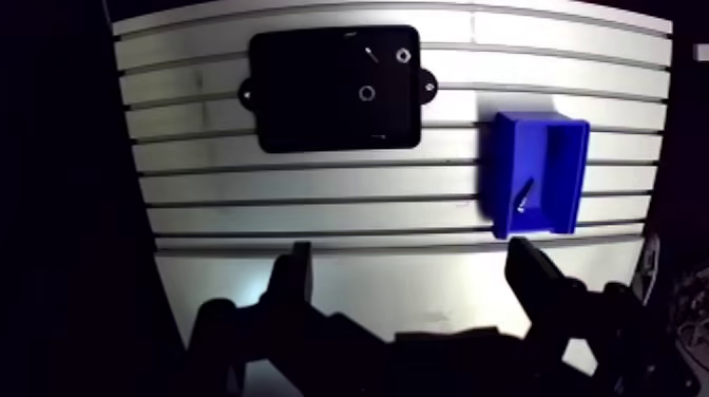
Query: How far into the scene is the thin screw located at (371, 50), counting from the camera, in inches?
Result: 17.9 inches
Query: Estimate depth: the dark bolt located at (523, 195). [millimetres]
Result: 516 millimetres
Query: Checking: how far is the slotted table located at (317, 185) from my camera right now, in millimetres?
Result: 532 millimetres
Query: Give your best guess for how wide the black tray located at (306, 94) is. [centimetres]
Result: 15.2 centimetres
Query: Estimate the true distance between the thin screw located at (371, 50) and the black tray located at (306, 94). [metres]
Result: 0.096 metres
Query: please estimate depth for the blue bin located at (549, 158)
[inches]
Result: 19.5 inches
